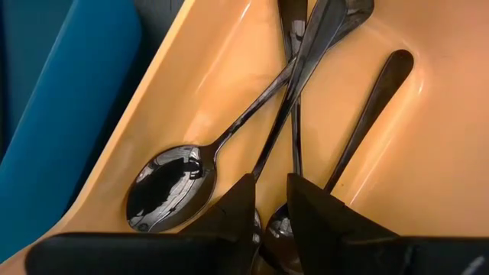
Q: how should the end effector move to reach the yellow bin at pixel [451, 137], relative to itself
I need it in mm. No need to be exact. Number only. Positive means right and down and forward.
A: +96, -13, +24
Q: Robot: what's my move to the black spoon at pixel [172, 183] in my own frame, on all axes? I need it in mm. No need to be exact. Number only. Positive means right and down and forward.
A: -51, +13, +22
